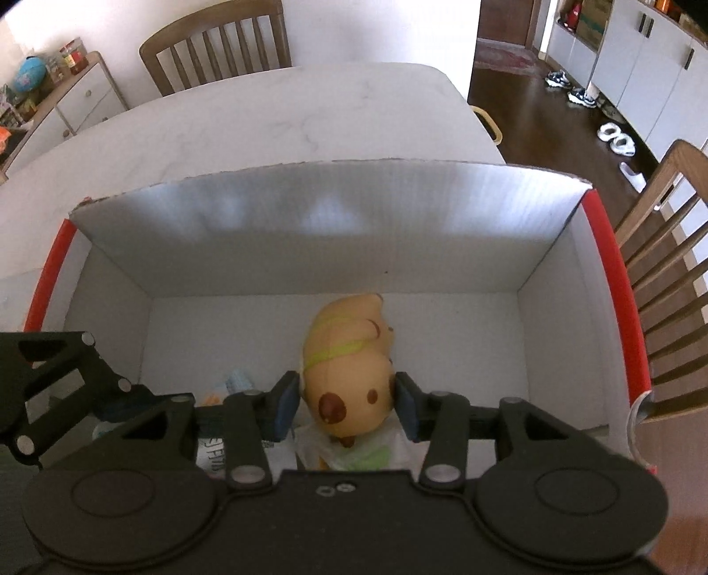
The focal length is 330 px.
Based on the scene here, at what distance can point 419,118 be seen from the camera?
302mm

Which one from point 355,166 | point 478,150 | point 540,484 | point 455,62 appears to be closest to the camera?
point 540,484

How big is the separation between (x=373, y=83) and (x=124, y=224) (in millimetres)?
332

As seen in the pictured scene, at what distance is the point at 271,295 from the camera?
0.224 metres

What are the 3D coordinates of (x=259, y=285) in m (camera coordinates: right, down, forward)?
(-0.059, -0.011, 0.214)

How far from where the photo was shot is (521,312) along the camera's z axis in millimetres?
200

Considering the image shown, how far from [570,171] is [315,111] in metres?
1.548

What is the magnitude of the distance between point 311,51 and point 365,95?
2.653ft

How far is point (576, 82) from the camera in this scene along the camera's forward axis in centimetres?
152.7

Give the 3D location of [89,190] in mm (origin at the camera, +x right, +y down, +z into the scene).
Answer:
(-341, -147, 317)

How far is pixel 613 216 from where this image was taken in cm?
114.2

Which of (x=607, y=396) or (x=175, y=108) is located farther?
(x=175, y=108)

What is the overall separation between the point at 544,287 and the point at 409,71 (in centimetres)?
35.0

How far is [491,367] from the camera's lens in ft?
0.630

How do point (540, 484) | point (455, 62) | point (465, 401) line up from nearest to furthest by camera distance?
1. point (540, 484)
2. point (465, 401)
3. point (455, 62)

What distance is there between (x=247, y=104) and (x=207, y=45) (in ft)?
2.523

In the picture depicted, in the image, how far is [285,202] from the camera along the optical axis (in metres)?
0.144

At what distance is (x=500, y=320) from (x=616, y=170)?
1.900 m

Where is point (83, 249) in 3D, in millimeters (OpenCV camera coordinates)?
(-159, -32, 150)

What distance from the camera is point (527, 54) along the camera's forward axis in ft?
5.944

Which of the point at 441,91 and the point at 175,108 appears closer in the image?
the point at 441,91

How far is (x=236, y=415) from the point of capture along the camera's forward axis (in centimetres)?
7.9

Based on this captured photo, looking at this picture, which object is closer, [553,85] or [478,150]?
[478,150]
